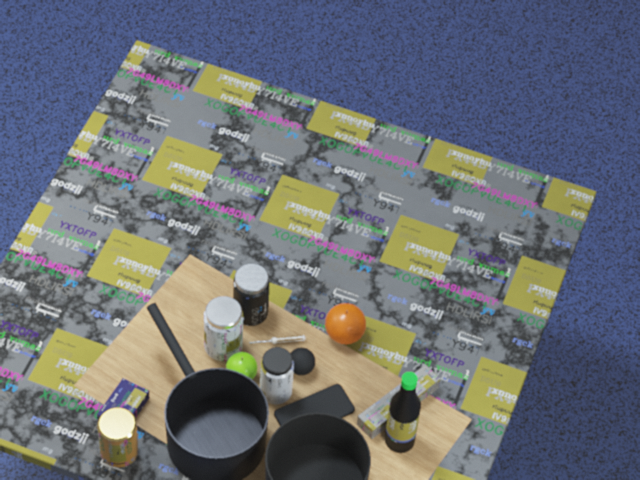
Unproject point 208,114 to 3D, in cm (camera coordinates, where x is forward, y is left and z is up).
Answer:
(415.6, 24.8, 27.9)

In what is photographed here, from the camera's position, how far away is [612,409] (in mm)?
4625

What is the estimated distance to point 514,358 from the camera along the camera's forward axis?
3817mm

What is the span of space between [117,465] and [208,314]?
34.4 cm

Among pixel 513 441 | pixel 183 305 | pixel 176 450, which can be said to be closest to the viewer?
pixel 176 450

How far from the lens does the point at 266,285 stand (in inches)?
147.43

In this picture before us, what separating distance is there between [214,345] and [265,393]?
14.2 cm

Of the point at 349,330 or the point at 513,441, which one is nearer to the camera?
the point at 349,330

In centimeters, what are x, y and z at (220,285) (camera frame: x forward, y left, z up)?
(388.9, 20.7, -9.5)

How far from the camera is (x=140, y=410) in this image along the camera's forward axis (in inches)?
145.67

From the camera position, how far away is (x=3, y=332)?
379.8 centimetres

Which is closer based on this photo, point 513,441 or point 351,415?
point 351,415

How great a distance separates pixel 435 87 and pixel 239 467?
6.258 feet

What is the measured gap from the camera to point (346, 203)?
4029mm

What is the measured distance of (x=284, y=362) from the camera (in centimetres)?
364.2

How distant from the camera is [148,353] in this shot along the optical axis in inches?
148.95

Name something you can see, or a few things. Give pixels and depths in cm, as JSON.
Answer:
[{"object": "screwdriver", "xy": [284, 339], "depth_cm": 380.2}, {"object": "can", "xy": [118, 437], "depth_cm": 354.2}]

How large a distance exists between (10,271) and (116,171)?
0.337 meters
